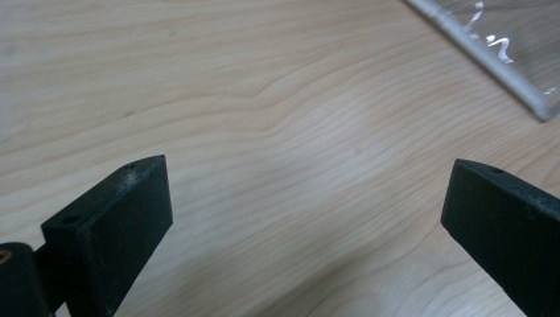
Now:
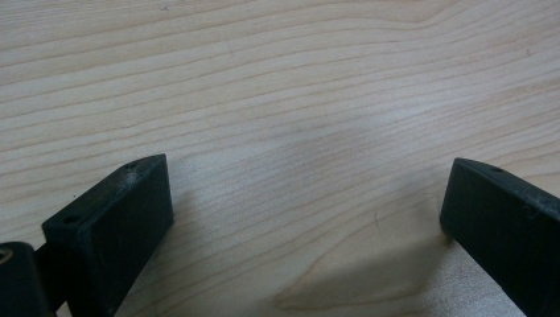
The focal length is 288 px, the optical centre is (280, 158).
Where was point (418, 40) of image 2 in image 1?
[266, 147]
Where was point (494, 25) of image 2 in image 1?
[332, 125]
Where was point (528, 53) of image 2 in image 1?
[359, 150]
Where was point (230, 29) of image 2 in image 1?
[81, 157]
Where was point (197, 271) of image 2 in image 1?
out of view
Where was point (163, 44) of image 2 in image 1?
[1, 183]
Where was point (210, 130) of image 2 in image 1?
hidden
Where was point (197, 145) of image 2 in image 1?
hidden
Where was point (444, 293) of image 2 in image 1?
out of view
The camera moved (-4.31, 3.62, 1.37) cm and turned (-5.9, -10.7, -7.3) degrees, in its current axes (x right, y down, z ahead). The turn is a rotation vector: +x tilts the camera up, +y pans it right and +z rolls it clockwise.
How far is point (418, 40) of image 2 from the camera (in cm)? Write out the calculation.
Same point in image 1: (266, 147)
Lens distortion: small
With the camera's turn undone = (266, 147) rotated by (5.9, 10.7, 7.3) degrees = (324, 119)
Shift in x = 324 − 418 = -94 px
Pixels from centre = 324 − 280 = 44 px
Depth = (focal length × move right − pixels from centre × move ahead) / shift = (288 × (-4.31) − 44 × 1.37) / (-94) = (-1241.28 − 60.28) / (-94) = -1301.56 / (-94) = 13.8 cm
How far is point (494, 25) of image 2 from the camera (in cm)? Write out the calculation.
Same point in image 1: (332, 125)
Lens distortion: small
With the camera's turn undone = (332, 125) rotated by (5.9, 10.7, 7.3) degrees = (398, 103)
Shift in x = 398 − 494 = -96 px
Pixels from centre = 398 − 280 = 118 px
Depth = (focal length × move right − pixels from centre × move ahead) / shift = (288 × (-4.31) − 118 × 1.37) / (-96) = (-1241.28 − 161.66) / (-96) = -1402.94 / (-96) = 14.6 cm
